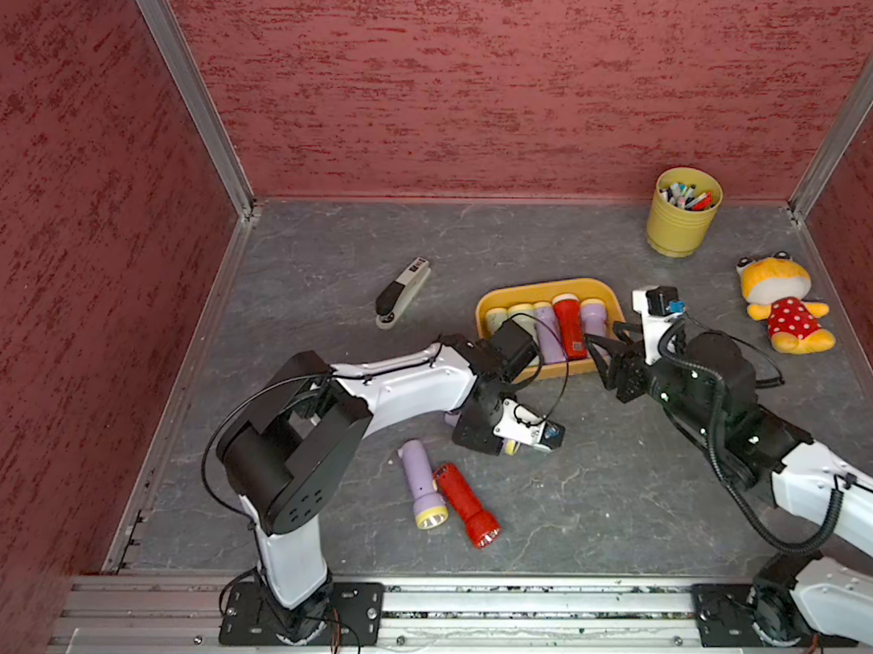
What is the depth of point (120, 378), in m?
0.867
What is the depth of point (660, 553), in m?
0.811
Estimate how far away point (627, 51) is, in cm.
98.6
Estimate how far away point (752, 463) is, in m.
0.586
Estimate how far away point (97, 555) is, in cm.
83.1
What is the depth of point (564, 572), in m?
0.792
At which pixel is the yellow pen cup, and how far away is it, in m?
(682, 213), 1.032 m
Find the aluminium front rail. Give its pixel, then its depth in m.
(100, 615), 0.766 m
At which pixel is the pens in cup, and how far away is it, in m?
(686, 198), 1.102 m
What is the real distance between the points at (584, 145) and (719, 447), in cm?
68.7
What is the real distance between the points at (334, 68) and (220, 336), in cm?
51.6
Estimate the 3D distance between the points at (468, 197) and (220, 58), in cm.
53.3
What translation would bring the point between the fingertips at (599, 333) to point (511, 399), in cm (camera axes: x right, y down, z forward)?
-12.1, 9.8, 2.7
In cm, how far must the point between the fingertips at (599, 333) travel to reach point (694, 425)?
18.9
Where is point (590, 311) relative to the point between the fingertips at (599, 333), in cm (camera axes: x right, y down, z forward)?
2.1, -1.2, 20.9
